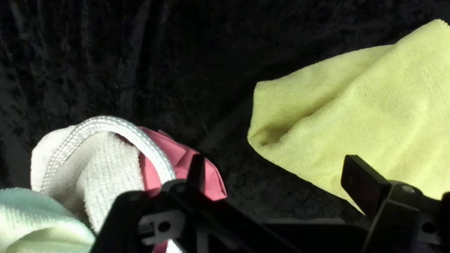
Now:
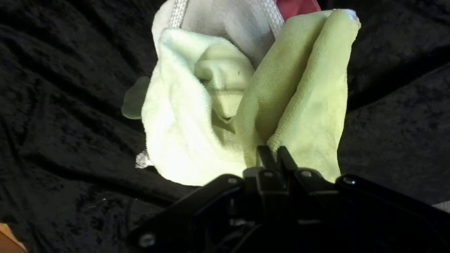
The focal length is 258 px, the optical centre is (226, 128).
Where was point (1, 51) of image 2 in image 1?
out of view
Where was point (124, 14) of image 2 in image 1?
[12, 120]
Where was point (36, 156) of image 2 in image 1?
out of view
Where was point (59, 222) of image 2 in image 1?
out of view
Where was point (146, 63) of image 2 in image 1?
[18, 177]
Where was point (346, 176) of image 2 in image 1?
on the gripper
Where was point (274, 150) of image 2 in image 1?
moved
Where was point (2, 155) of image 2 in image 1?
out of view
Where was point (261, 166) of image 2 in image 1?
on the gripper
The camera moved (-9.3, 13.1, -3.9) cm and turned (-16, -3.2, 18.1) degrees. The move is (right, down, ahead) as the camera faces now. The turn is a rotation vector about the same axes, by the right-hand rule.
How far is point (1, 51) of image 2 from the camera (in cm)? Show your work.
In image 1: out of view, so can't triangulate
Estimated depth ≈ 36.4 cm
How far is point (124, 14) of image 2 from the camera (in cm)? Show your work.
In image 1: (12, 120)
Lens distortion: small
Without the rotation = (12, 120) rotated by (16, 3.2, -18.1) degrees = (30, 113)
Disparity in y = 113 - 14 = 99 px
Pixels from centre = 113 - 128 = -15 px
Depth = (focal length × move down - pixels from centre × move ahead) / disparity = (258 × 13.1 - (-15) × (-3.9)) / 99 = (3379.8 - 58.5) / 99 = 3321.3 / 99 = 33.5 cm
